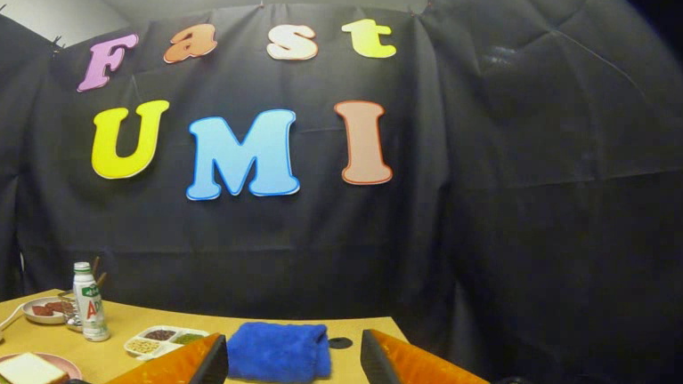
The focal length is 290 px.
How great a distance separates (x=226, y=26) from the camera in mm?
934

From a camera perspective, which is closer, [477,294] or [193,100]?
[477,294]

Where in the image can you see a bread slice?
(28, 373)

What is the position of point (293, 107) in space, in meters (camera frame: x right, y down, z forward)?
(-0.145, -0.315, 0.891)

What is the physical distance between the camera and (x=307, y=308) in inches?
31.42

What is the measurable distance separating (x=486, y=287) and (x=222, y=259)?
2.520 ft

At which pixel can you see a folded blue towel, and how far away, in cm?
(280, 352), 38.0 cm

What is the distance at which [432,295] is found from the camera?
868mm

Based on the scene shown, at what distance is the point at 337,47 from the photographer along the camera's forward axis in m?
0.96

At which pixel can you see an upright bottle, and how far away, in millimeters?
[89,312], 379 millimeters

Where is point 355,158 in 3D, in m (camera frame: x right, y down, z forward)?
(0.045, -0.116, 0.880)

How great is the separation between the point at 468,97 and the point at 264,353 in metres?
0.93

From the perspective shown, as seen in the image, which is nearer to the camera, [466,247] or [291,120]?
[466,247]

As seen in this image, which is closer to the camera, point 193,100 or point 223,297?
point 223,297

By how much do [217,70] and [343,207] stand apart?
0.70 metres

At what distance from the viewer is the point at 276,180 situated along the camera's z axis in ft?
2.77

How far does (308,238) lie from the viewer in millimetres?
829

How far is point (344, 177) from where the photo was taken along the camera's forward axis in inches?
34.20

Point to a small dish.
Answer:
[43,308]

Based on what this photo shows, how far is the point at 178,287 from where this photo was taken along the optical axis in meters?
0.74

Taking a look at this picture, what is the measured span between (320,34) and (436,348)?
1.36 m
